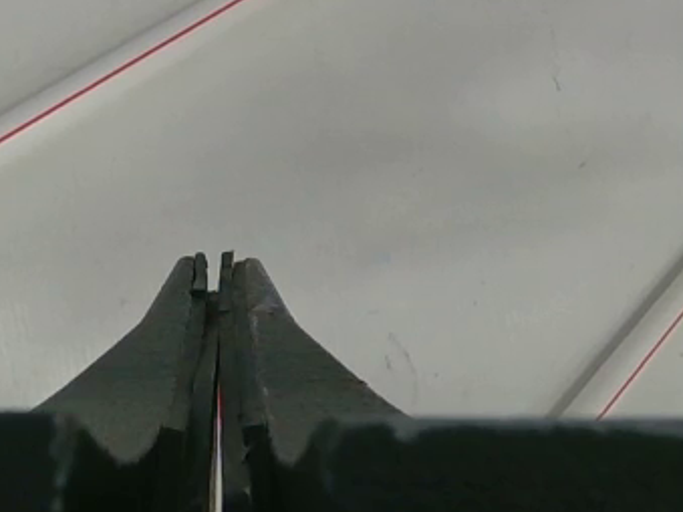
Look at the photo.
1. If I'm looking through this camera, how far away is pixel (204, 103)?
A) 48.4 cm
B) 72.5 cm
A
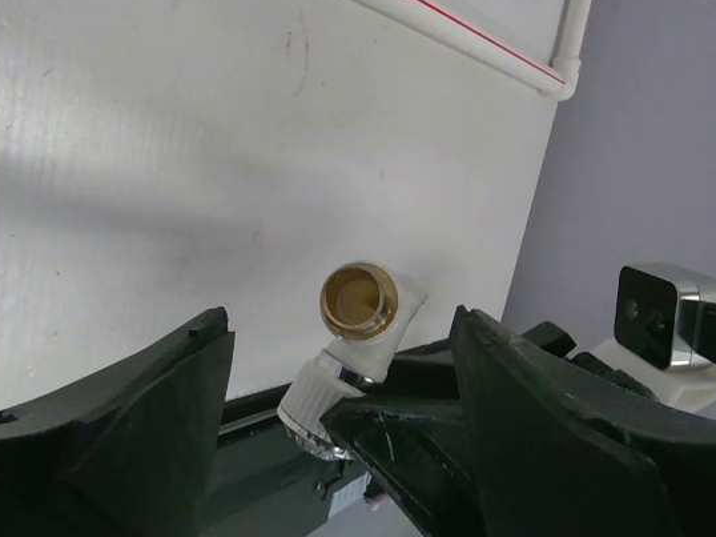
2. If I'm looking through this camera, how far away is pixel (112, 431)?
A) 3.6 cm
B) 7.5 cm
B
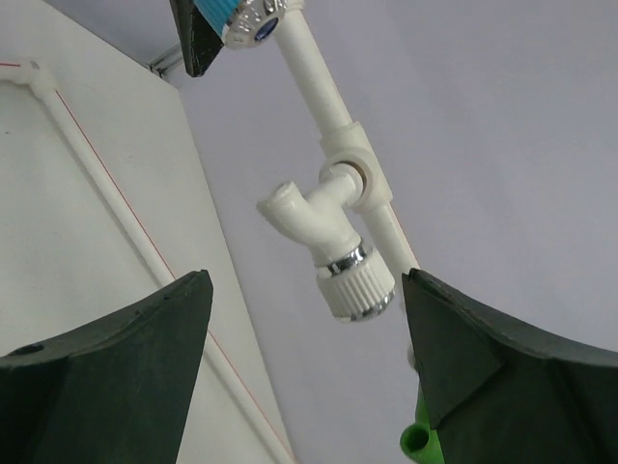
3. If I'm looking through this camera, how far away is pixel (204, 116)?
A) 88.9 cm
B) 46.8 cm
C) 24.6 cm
A
